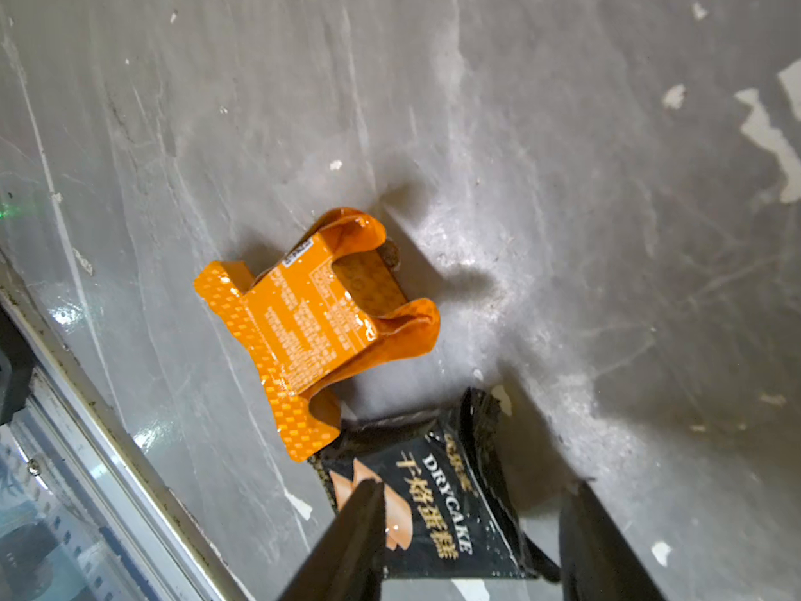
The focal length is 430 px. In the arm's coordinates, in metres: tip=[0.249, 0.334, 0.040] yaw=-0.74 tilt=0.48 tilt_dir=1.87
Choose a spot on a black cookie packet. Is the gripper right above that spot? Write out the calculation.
Black cookie packet: pixel (438, 506)
Spot straight below the gripper: (499, 432)
Gap right in the image ≈ -0.014 m
Gap up in the image ≈ -0.020 m
Image right, in the arm's axes = (cos(yaw), sin(yaw)) = (cos(-0.74), sin(-0.74)) = (0.738, -0.674)
Image up, in the arm's axes = (-sin(yaw), cos(yaw)) = (0.674, 0.738)
Move = gap right × image right + gap up × image up = -0.014 × (0.738, -0.674) + (-0.020) × (0.674, 0.738) = (-0.024, -0.005) m
Target = tip + move = (0.249, 0.334) + (-0.024, -0.005) = (0.225, 0.329) m
Length of the move = √((-0.024)² + (-0.005)²) = 0.025 m
Lined up (within 0.02 m)? 0.025 ≥ 0.02, so no
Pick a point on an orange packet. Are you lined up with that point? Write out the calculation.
Orange packet: pixel (308, 317)
Spot straight below the gripper: (499, 432)
Gap right in the image ≈ -0.053 m
Gap up in the image ≈ 0.028 m
Image right, in the arm's axes = (cos(yaw), sin(yaw)) = (cos(-0.74), sin(-0.74)) = (0.738, -0.674)
Image up, in the arm's axes = (-sin(yaw), cos(yaw)) = (0.674, 0.738)
Move = gap right × image right + gap up × image up = -0.053 × (0.738, -0.674) + 0.028 × (0.674, 0.738) = (-0.020, 0.056) m
Target = tip + move = (0.249, 0.334) + (-0.020, 0.056) = (0.229, 0.390) m
Length of the move = √((-0.020)² + 0.056²) = 0.059 m
Lined up (within 0.02 m)? 0.059 ≥ 0.02, so no
